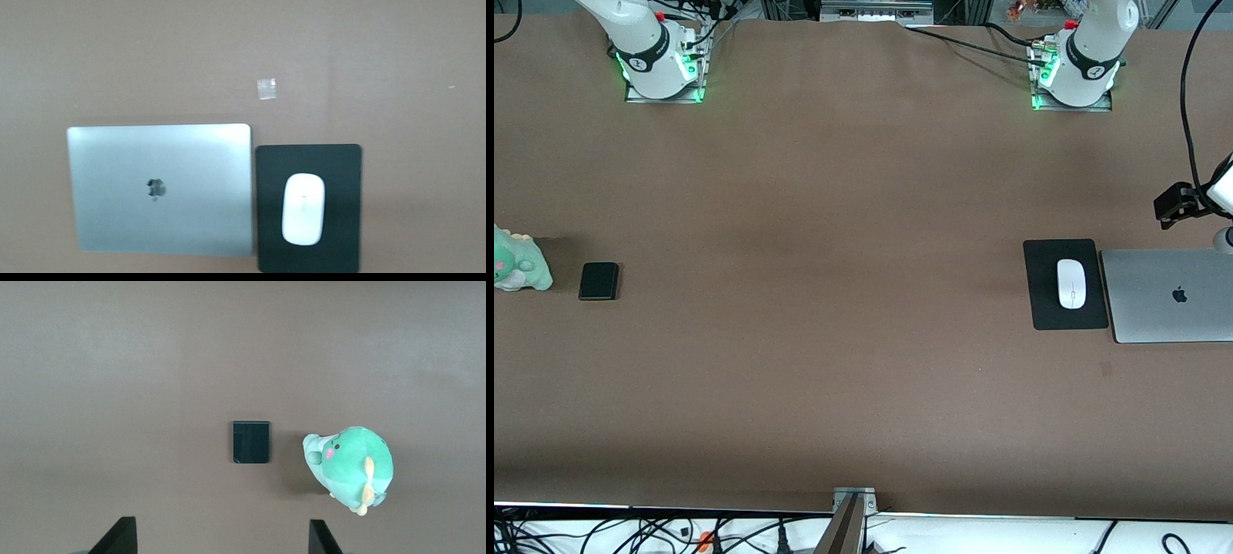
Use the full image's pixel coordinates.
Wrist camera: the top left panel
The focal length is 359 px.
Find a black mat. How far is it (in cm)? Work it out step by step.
Position in the image: (341, 168)
Edge pixels: (257, 209), (360, 209)
Size in the image = 360 − 257 = 103 px
True size ≈ 16.0 cm
Depth = focal length × true size ÷ size in the image = 359 × 16.0 ÷ 103 = 55.8 cm
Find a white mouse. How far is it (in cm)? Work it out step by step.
Position in the image: (304, 208)
Edge pixels: (301, 245), (306, 174)
Size in the image = √((306 − 301)² + (245 − 174)²) = 71 px
True size ≈ 11.2 cm
Depth = focal length × true size ÷ size in the image = 359 × 11.2 ÷ 71 = 56.6 cm
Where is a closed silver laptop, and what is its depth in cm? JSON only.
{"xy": [158, 188], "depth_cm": 57.1}
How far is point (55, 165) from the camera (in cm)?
60.0
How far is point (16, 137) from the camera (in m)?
0.602
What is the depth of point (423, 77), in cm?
50.6
